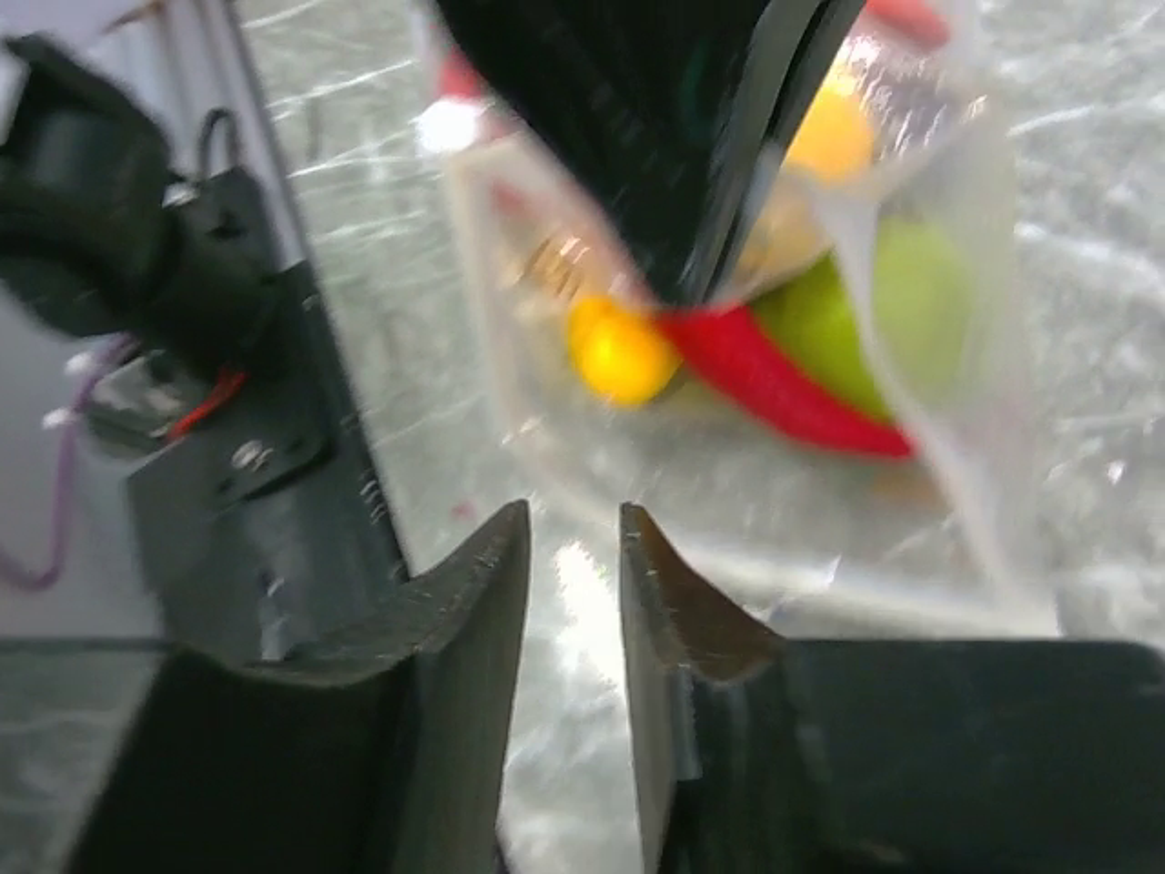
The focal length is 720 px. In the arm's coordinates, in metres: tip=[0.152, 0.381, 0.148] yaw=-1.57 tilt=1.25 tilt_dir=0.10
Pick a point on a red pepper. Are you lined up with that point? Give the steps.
Red pepper: pixel (725, 346)
Spot straight below the gripper: (689, 603)
Offset right in the picture ≈ 0.027 m
Offset up in the picture ≈ 0.067 m
Picture right, in the arm's axes = (cos(yaw), sin(yaw)) = (cos(-1.57), sin(-1.57)) = (0.001, -1.000)
Picture up, in the arm's axes = (-sin(yaw), cos(yaw)) = (1.000, 0.001)
Move = offset right * picture right + offset up * picture up = 0.027 * (0.001, -1.000) + 0.067 * (1.000, 0.001) = (0.067, -0.027) m
Target = tip + move = (0.152, 0.381) + (0.067, -0.027) = (0.219, 0.354) m
Length of the move = sqrt(0.067^2 + (-0.027)^2) = 0.072 m
Lined up (within 0.02 m)? 0.072 >= 0.02, so no
